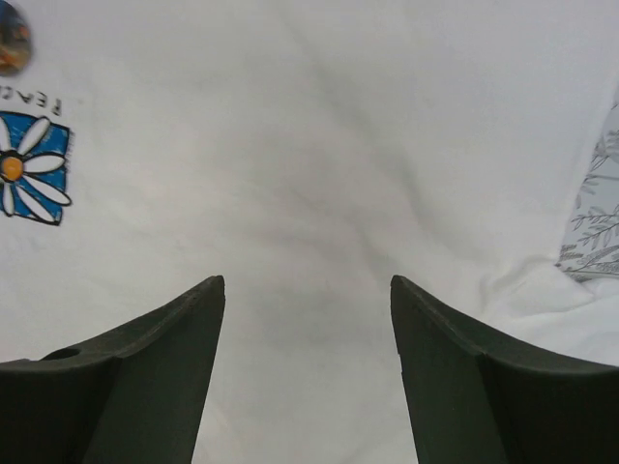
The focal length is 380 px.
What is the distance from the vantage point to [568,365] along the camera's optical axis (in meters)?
0.064

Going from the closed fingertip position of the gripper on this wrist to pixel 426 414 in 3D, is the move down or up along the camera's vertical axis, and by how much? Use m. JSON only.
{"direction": "down", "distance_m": 0.030}

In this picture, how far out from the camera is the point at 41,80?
0.238 metres

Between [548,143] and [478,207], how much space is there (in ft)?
0.163

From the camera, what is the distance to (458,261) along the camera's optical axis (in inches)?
8.88

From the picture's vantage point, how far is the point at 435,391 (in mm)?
96

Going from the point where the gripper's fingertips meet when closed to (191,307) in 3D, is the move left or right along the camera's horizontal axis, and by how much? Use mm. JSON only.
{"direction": "left", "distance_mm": 33}

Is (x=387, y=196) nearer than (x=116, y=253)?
Yes

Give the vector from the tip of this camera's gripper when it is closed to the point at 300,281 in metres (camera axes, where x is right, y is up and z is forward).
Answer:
(-0.005, -0.010, 0.092)

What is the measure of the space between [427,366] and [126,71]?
236 mm

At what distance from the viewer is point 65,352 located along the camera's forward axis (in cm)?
7.5

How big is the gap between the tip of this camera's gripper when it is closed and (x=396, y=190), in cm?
10.0

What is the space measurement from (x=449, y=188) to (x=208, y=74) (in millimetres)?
156

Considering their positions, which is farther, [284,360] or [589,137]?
[284,360]

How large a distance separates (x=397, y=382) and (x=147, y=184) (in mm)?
206

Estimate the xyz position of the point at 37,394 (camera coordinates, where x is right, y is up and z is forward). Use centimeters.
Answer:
(-3.6, -2.1, 4.9)

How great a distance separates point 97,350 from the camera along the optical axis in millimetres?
76

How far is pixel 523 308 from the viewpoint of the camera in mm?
227

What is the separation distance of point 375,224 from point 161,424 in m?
0.166

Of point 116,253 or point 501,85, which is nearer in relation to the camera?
point 501,85

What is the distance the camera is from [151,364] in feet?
0.271

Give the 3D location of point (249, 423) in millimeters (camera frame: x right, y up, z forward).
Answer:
(-43, -133, 267)

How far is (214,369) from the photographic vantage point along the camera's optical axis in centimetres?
26.2

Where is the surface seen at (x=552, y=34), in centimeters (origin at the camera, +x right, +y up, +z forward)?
(12.7, 10.6, 19.6)

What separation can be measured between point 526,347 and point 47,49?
295 millimetres
